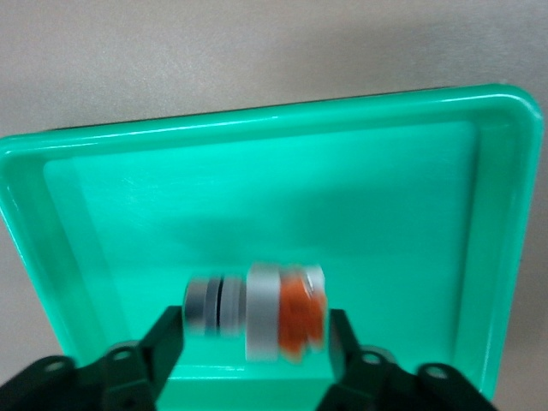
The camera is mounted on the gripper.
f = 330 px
Question: From this vantage point, how far off is pixel (155, 239)? In mm, please.
Answer: around 249 mm

Question: Measure the straight-line distance from the orange-block button @ (287, 308) to pixel (155, 239). In mm, please.
Answer: around 145 mm

Question: What distance is the orange-block button @ (287, 308) from the camera at? In mm, please.
Answer: around 141 mm

Question: The green tray @ (257, 116) is how far from the camera? In mm, please.
Answer: around 184 mm

